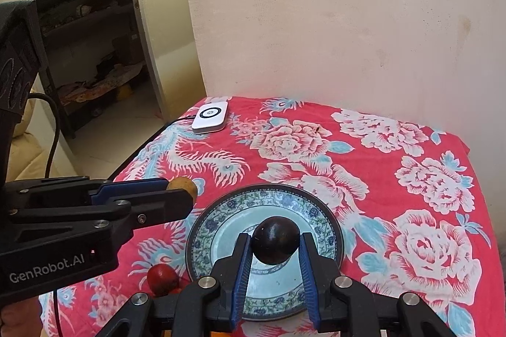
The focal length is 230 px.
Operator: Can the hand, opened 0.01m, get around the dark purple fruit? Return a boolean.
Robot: False
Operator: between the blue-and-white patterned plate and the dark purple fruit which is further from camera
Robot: The blue-and-white patterned plate.
